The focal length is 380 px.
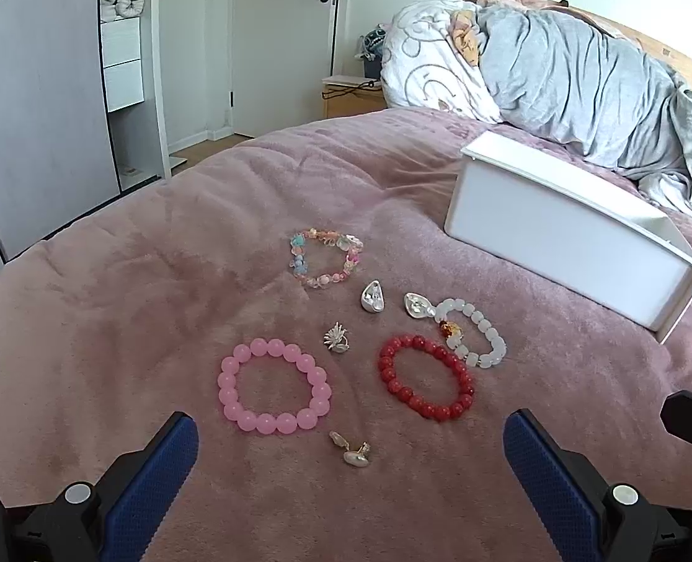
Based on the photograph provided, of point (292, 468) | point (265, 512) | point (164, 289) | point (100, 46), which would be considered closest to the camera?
point (265, 512)

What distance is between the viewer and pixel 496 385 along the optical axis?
24.9 cm

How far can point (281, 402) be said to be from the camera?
0.721ft

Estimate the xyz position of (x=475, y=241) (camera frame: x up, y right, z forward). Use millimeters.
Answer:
(44, 138, 390)

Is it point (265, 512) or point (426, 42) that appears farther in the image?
point (426, 42)

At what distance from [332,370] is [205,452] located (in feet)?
0.322

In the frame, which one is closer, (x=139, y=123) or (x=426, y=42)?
(x=426, y=42)

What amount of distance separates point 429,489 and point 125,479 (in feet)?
0.550

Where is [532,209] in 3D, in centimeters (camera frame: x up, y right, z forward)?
(7.3, 18.2, 33.8)

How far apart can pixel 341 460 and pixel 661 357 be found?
335mm

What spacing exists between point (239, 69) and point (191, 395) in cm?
244.7

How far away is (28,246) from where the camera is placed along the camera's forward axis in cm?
107.2

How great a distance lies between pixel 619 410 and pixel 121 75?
1.773 meters

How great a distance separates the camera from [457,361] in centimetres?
26.1

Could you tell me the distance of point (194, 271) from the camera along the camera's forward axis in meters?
0.299

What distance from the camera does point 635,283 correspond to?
1.019ft

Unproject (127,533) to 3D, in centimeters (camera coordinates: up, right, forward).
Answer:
(-5.2, -4.7, 5.7)

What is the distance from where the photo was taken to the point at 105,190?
1329mm

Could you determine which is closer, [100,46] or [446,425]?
[446,425]

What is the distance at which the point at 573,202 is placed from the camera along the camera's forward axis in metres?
0.310

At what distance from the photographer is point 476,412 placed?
0.756ft

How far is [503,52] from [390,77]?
0.316 m

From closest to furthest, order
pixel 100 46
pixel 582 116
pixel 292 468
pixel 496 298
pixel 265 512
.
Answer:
pixel 265 512 < pixel 292 468 < pixel 496 298 < pixel 582 116 < pixel 100 46
